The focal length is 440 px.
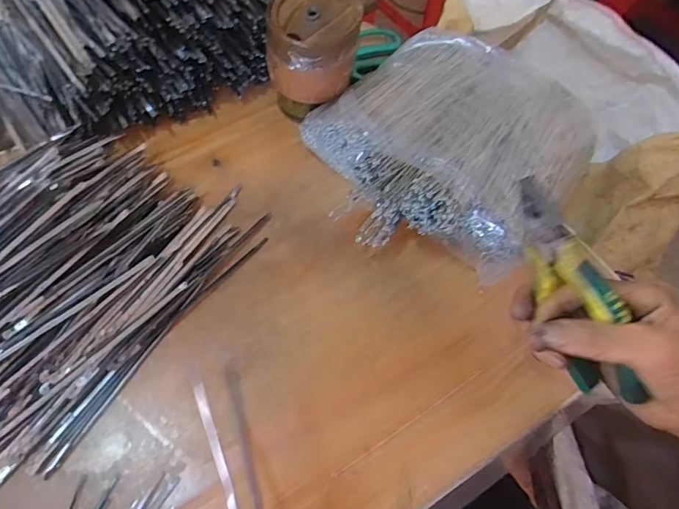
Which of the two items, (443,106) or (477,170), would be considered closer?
(477,170)

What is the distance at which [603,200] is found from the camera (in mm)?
503

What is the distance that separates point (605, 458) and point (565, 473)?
1.366ft

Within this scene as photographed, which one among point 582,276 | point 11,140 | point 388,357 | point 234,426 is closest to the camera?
point 582,276

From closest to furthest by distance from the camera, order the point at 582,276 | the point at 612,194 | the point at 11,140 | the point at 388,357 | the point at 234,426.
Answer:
1. the point at 582,276
2. the point at 234,426
3. the point at 388,357
4. the point at 11,140
5. the point at 612,194

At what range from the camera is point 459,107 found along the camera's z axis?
1.404ft

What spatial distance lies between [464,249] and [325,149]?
155 mm

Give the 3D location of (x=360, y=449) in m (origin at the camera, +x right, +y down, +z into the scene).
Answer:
(0.014, 0.150, 0.345)

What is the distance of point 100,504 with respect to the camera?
299mm

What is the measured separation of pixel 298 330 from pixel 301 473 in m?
0.108

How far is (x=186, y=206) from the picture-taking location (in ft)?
1.299

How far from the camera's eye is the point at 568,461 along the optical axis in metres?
0.551

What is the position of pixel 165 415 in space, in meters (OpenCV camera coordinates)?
(-0.136, 0.125, 0.331)

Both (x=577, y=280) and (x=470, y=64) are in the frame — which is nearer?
(x=577, y=280)

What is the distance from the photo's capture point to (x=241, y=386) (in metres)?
0.346

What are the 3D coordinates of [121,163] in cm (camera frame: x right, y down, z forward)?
(-20.0, -8.3, 38.4)

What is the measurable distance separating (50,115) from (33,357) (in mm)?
230

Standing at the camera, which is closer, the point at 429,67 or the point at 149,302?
the point at 149,302

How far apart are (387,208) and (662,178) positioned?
0.270 metres

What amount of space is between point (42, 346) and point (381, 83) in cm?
37.3

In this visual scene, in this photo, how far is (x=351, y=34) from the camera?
39.5 centimetres

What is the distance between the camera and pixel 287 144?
1.516 ft

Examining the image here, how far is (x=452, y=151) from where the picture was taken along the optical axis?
0.393m
